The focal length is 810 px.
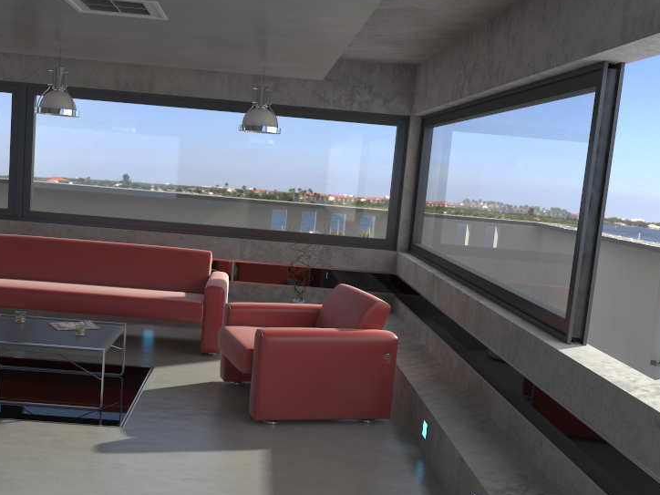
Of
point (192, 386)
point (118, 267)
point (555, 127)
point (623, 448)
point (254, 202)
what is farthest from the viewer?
point (254, 202)

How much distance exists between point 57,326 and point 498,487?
142 inches

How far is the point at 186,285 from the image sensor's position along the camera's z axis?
8.02 metres

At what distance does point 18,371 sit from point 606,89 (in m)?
4.73

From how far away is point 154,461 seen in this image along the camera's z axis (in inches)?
184

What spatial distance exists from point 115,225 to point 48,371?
2770 mm

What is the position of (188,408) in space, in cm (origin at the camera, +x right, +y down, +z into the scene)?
(-103, 117, 576)

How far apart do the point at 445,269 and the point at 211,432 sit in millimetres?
2920

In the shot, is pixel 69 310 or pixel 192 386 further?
pixel 69 310

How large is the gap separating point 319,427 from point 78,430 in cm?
165

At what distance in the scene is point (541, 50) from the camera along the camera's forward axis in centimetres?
492

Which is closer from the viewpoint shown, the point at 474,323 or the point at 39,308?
the point at 474,323

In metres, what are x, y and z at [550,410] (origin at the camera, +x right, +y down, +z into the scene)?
(1.15, 0.85, 4.27)

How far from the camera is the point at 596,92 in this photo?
4.41 metres

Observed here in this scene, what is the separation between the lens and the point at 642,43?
3.75 m

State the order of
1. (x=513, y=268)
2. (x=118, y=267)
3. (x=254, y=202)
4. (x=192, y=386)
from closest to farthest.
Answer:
(x=513, y=268) < (x=192, y=386) < (x=118, y=267) < (x=254, y=202)

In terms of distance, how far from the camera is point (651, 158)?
61.6ft

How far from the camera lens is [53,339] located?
5.69m

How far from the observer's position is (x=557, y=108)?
5.12 meters

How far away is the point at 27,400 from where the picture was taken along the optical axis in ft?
18.3

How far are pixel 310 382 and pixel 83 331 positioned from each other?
1.76 metres

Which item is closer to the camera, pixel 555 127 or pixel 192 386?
pixel 555 127

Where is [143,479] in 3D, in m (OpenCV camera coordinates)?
(-1.04, 1.29, 4.39)
